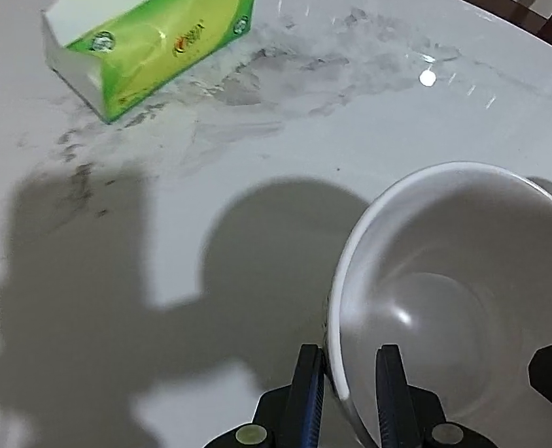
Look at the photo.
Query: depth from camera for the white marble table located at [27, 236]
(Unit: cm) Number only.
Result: 20.9
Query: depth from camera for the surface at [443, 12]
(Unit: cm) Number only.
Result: 35.2
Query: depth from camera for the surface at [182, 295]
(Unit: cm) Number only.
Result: 20.4
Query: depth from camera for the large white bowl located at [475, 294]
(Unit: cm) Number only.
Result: 15.3
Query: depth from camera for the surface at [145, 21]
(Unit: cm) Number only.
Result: 21.6
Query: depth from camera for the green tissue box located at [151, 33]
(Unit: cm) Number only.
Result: 21.9
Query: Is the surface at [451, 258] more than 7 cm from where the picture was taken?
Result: yes
